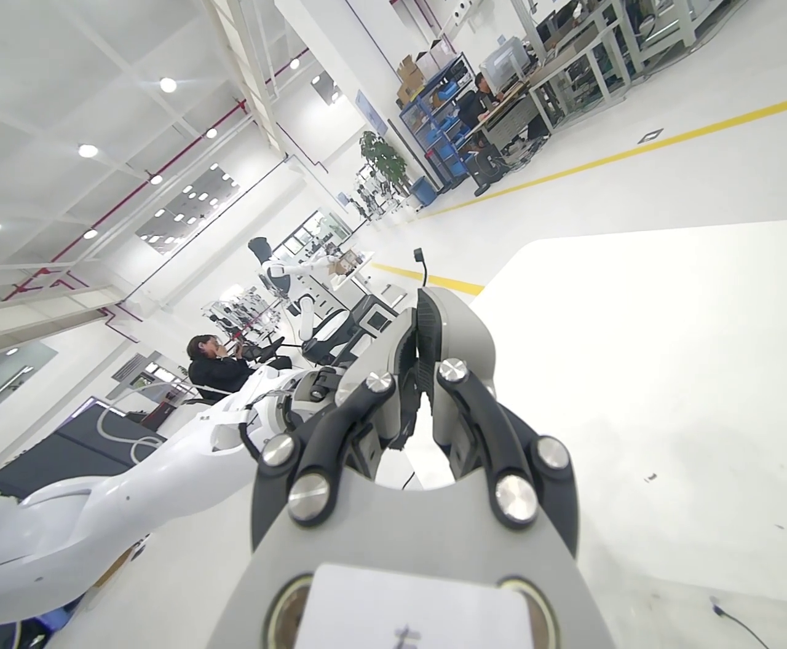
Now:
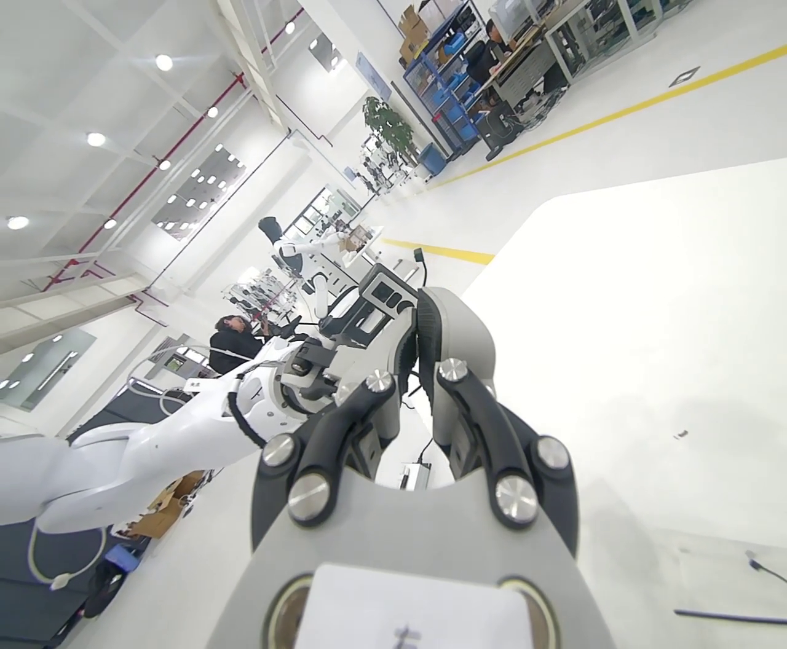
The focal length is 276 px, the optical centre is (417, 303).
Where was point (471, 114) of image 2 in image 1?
[461, 153]
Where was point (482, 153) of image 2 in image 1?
[470, 188]
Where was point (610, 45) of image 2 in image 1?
[586, 103]
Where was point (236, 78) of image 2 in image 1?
[238, 104]
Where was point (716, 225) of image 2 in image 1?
[677, 279]
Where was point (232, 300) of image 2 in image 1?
[212, 317]
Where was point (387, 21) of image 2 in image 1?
[386, 66]
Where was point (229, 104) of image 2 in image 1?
[229, 127]
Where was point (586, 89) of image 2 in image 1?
[566, 139]
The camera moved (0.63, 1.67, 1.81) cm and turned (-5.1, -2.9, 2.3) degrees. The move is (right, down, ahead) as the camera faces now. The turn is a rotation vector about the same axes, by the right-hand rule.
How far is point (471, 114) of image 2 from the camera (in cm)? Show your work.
In image 1: (461, 153)
Lens distortion: small
With the camera's turn undone = (461, 153) rotated by (5.1, 2.9, -2.3) degrees = (471, 116)
Shift in y = 116 - 114 = 2 px, too small to triangulate
Depth by eye: about 387.7 cm
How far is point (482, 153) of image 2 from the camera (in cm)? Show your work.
In image 1: (470, 188)
Lens distortion: small
With the camera's turn undone = (470, 188) rotated by (5.1, 2.9, -2.3) degrees = (482, 154)
Shift in y = 154 - 153 = 1 px, too small to triangulate
Depth by eye: about 389.0 cm
